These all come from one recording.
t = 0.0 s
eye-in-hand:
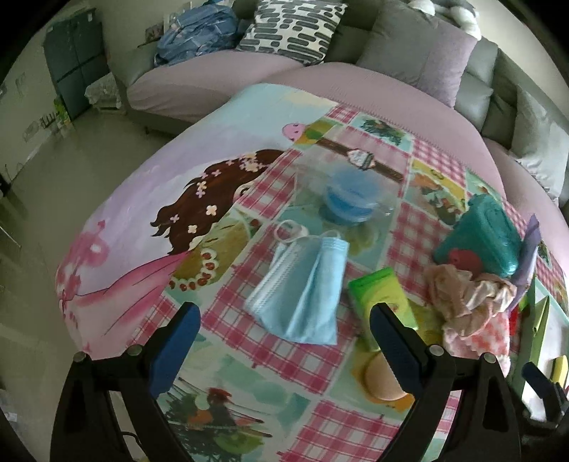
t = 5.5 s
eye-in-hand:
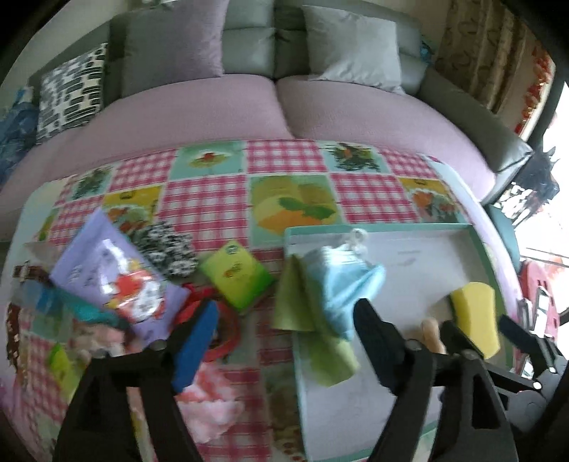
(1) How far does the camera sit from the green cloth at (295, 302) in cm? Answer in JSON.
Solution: {"value_cm": 17.6}
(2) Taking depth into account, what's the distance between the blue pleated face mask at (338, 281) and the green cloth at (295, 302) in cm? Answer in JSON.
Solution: {"value_cm": 4.0}
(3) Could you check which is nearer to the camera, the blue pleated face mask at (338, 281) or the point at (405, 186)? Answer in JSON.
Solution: {"value": "blue pleated face mask at (338, 281)"}
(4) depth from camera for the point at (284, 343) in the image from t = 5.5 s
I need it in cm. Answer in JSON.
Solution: {"value_cm": 19.0}
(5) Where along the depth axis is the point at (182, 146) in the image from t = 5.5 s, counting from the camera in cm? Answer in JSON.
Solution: {"value_cm": 34.1}
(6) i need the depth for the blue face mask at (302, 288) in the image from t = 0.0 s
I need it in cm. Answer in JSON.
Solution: {"value_cm": 16.5}
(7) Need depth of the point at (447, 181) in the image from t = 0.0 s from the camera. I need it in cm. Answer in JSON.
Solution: {"value_cm": 28.3}
